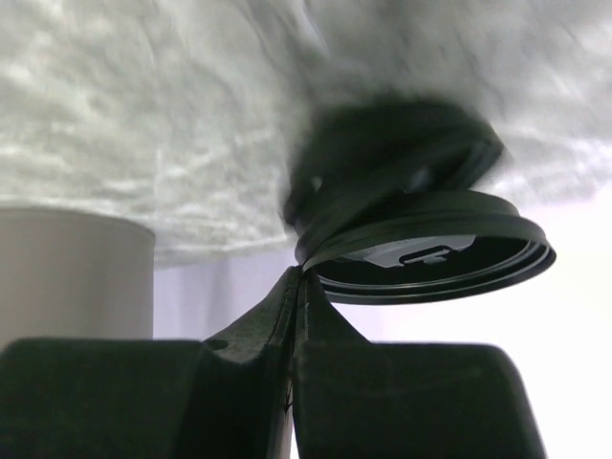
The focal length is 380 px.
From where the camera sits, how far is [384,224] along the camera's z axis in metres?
0.129

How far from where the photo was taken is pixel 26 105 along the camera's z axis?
112 millimetres

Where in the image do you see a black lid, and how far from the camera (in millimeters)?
[430, 253], 172 millimeters

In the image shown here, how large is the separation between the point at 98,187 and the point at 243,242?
121 millimetres

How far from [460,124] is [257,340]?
0.362 ft

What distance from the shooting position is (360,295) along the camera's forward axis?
190 millimetres

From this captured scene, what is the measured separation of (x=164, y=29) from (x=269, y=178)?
3.60 inches

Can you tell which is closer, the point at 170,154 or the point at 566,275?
the point at 170,154

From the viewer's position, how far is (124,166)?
15.3 centimetres

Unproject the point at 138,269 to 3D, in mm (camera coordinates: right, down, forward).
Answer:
(-103, 24, 220)

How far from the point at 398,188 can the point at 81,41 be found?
10.5 centimetres

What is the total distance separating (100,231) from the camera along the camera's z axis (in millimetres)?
197

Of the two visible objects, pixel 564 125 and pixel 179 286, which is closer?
pixel 564 125

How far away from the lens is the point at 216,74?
0.108m

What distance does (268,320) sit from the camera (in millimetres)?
89

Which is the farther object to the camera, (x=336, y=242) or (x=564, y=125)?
(x=564, y=125)

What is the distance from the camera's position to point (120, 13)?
86mm

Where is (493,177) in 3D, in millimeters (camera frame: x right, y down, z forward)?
(100, -28, 207)
